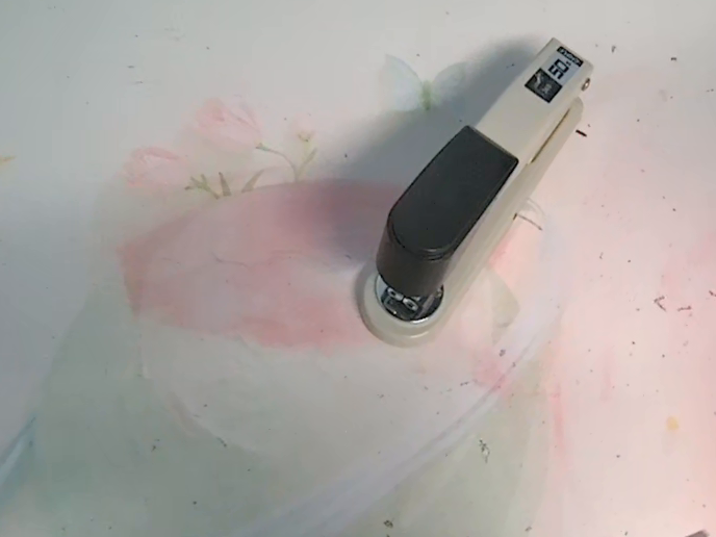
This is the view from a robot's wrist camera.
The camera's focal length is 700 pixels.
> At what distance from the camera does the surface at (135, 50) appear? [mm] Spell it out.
three hundred forty-nine millimetres
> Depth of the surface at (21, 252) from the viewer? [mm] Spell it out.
three hundred six millimetres
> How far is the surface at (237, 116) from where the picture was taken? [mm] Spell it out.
three hundred thirty-six millimetres
